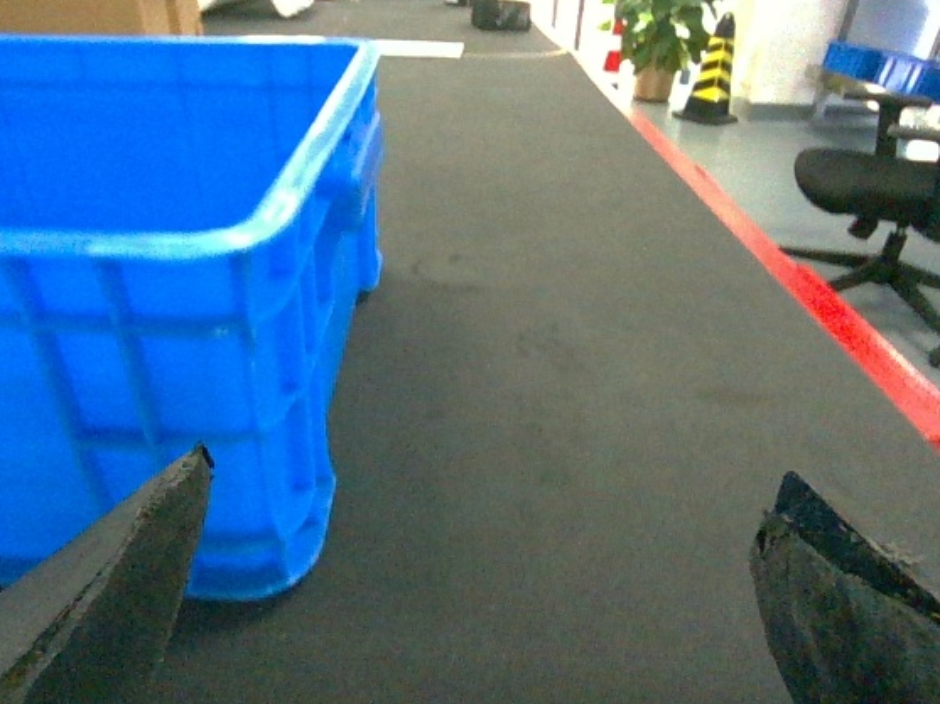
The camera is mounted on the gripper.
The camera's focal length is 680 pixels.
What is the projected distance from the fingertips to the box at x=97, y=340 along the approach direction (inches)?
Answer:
Approx. 4.3 inches
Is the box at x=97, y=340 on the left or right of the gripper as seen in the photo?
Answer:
Left
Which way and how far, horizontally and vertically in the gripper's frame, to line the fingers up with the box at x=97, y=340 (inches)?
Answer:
4.5 inches left, then 1.8 inches down
